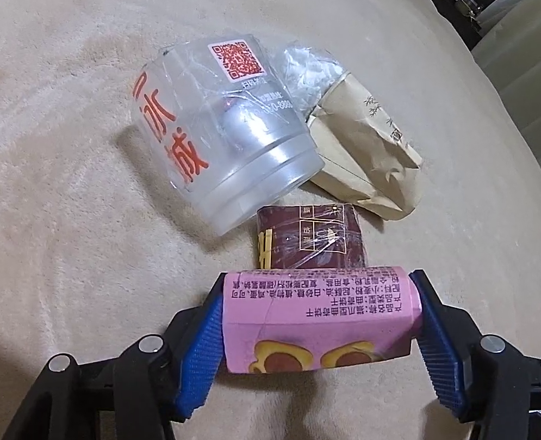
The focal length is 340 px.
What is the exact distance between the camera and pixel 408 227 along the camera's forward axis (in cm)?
22.9

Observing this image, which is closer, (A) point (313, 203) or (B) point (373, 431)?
(B) point (373, 431)

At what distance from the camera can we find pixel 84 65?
147mm

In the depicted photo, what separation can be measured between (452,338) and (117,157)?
0.487 ft

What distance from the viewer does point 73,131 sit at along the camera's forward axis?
0.13 meters

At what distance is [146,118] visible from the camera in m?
0.13

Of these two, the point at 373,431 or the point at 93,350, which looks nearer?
the point at 93,350

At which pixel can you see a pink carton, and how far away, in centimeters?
(317, 317), 9.7 centimeters

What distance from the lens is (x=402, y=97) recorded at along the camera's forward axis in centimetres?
32.5

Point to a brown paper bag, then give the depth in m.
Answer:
[366, 159], 0.192 m

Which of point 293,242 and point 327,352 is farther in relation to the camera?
point 293,242

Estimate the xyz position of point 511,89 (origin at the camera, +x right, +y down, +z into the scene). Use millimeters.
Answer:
(1291, -705, 1380)

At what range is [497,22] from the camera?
139.8cm

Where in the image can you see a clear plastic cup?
(224,127)

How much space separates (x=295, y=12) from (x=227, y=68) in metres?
0.22

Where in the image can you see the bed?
(23, 50)

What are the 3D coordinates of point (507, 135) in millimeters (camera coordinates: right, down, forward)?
(492, -173, 562)

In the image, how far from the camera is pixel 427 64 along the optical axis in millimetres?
451

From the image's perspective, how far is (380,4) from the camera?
50.0cm

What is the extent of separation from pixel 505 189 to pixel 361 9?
1.121 feet

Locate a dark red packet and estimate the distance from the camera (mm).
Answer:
(309,238), 153 mm

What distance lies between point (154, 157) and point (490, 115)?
660 mm
